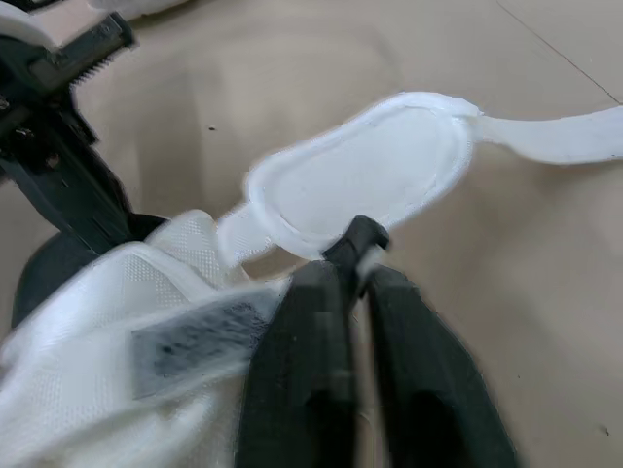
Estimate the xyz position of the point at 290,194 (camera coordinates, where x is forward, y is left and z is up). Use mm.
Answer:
(126, 7, 14)

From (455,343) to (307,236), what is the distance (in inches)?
2.33

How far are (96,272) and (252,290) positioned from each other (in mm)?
50

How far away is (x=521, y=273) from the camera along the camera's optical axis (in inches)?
5.16

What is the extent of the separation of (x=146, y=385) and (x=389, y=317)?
48 mm

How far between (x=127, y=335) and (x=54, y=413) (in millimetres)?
18

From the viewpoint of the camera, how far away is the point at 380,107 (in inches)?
5.52

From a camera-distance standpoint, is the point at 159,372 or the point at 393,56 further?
the point at 393,56

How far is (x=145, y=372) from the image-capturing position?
0.238 feet

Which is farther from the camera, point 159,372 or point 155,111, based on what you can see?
point 155,111

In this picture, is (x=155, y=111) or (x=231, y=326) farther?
(x=155, y=111)

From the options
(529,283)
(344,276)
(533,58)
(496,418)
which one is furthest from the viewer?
(533,58)

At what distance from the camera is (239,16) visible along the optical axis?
25.7cm

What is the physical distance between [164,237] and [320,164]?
0.06m

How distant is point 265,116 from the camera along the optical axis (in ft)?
0.67

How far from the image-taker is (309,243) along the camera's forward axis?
0.379 feet

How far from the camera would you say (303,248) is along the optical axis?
0.11 meters

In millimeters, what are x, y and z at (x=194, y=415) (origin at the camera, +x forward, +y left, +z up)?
(68, 21, -32)

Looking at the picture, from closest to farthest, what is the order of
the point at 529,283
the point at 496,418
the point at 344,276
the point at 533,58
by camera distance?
the point at 496,418, the point at 344,276, the point at 529,283, the point at 533,58

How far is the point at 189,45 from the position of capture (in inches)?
9.95

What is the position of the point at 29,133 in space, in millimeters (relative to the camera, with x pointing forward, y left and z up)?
(153, 114, 42)

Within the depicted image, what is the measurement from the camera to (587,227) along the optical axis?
0.13m
